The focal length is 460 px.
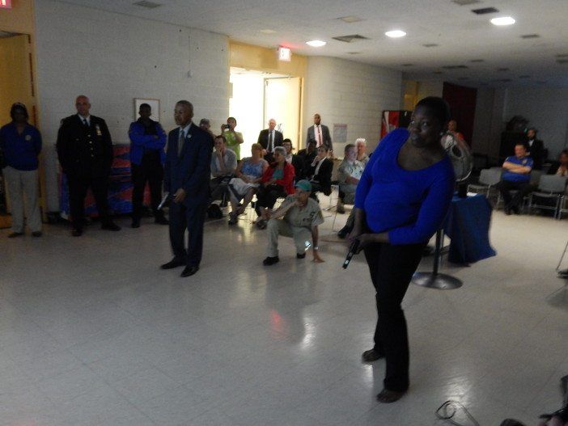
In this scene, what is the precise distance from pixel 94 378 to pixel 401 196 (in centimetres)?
189

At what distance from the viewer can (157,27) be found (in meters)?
6.91

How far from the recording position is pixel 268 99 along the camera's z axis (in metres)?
10.8

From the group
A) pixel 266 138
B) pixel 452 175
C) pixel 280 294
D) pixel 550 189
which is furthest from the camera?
pixel 266 138

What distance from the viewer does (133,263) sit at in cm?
456

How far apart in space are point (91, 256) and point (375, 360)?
3229 mm

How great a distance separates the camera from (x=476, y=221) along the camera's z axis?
15.7ft

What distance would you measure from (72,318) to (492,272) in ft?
12.6

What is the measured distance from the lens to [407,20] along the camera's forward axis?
6586 millimetres

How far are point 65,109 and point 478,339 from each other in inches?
220

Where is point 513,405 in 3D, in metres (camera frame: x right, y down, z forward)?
(1.18, 0.99, 2.38)

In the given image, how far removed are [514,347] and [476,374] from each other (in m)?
0.53

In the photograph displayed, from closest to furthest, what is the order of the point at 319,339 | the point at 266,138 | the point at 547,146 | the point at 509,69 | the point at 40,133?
the point at 319,339
the point at 40,133
the point at 266,138
the point at 509,69
the point at 547,146

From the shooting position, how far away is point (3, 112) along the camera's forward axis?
6391mm

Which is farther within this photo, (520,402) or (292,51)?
(292,51)

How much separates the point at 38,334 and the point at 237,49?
685 cm

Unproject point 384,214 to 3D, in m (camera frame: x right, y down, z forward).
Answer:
(0.48, 0.01, 2.21)

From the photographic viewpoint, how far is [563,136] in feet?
50.6

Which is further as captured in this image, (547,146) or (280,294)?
(547,146)

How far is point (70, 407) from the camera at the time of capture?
7.38 ft

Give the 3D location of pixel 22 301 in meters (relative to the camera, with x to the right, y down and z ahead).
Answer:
(-1.99, 0.68, 3.53)

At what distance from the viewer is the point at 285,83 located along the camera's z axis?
1048cm

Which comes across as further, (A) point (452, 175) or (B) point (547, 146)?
(B) point (547, 146)
